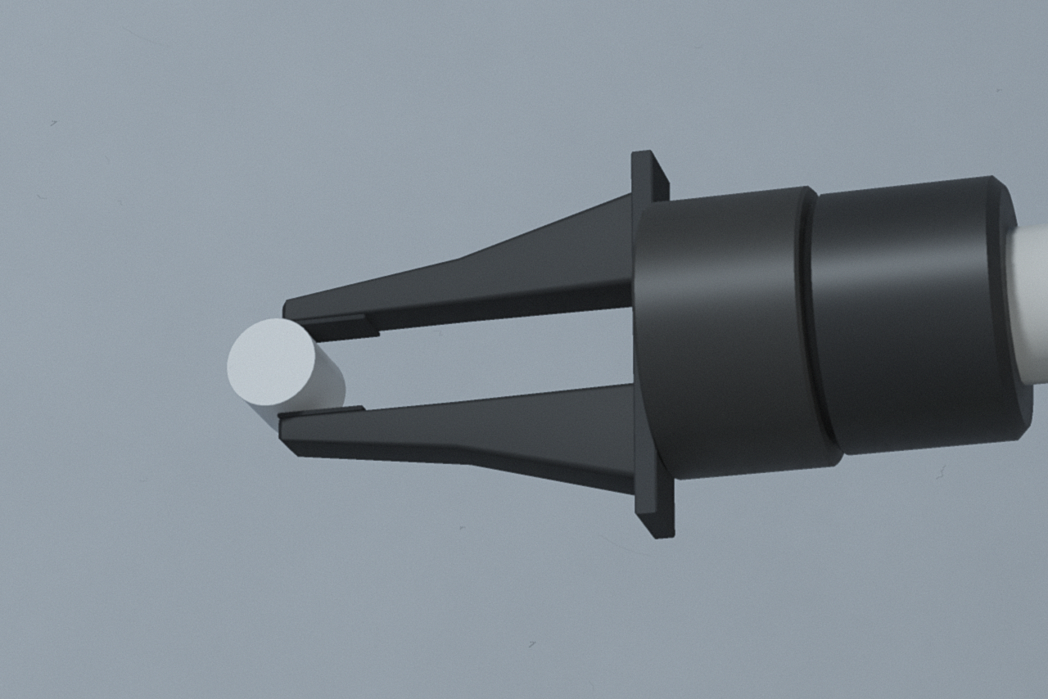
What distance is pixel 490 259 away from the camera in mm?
877

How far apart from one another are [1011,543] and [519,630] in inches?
6.99

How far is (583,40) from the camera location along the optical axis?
1.23 metres

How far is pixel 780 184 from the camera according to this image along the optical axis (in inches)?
47.42

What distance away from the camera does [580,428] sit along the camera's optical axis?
85.1 cm

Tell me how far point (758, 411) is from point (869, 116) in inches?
16.16

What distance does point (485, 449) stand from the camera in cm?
85.7

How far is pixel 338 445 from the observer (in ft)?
2.86

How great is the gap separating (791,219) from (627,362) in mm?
349

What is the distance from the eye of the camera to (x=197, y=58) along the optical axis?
3.995 feet

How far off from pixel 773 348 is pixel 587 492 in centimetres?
34.2

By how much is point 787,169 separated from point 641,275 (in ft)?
1.26

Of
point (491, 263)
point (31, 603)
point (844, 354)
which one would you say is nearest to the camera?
point (844, 354)

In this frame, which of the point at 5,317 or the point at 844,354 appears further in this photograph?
the point at 5,317

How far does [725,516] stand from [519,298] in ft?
0.98

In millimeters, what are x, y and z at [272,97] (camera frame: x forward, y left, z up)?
(1212, 94, 94)

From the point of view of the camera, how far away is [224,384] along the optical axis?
1166 mm

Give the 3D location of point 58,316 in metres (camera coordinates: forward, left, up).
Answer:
(1.175, 0.168, 0.012)

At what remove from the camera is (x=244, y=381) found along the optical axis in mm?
878

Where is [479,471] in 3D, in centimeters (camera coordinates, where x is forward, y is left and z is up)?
(115.6, 1.6, -4.3)

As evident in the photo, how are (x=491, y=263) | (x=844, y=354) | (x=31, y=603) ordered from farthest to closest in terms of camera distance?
(x=31, y=603) > (x=491, y=263) > (x=844, y=354)
